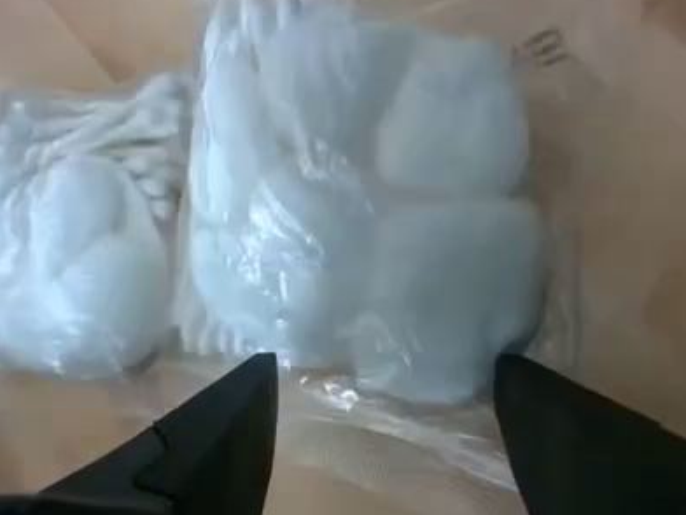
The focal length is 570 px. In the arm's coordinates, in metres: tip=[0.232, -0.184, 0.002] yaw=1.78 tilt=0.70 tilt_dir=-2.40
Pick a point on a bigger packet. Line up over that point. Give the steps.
Bigger packet: at (375, 223)
Spot straight below the gripper: (389, 379)
Gap right in the picture ≈ 0.001 m
Gap up in the picture ≈ 0.029 m
Picture right, in the arm's axes = (cos(yaw), sin(yaw)) = (cos(1.78), sin(1.78)) = (-0.208, 0.978)
Picture up, in the arm's axes = (-sin(yaw), cos(yaw)) = (-0.978, -0.208)
Move = gap right * picture right + gap up * picture up = 0.001 * (-0.208, 0.978) + 0.029 * (-0.978, -0.208) = (-0.029, -0.005) m
Goal = tip + move = (0.232, -0.184) + (-0.029, -0.005) = (0.203, -0.189) m
Distance to move = sqrt((-0.029)^2 + (-0.005)^2) = 0.029 m
Already lined up (within 0.02 m)? 0.029 >= 0.02, so no
